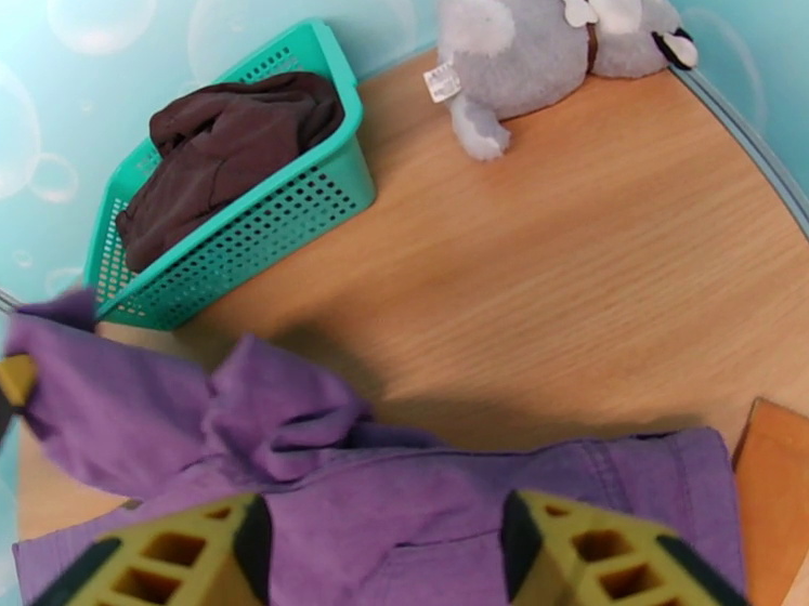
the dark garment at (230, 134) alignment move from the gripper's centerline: left: 134 millimeters, then up: 39 millimeters
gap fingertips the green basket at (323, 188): 292 millimeters
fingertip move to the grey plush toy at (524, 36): right: 101 millimeters, then up: 121 millimeters, then forward: 287 millimeters
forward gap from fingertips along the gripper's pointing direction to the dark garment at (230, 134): 315 millimeters
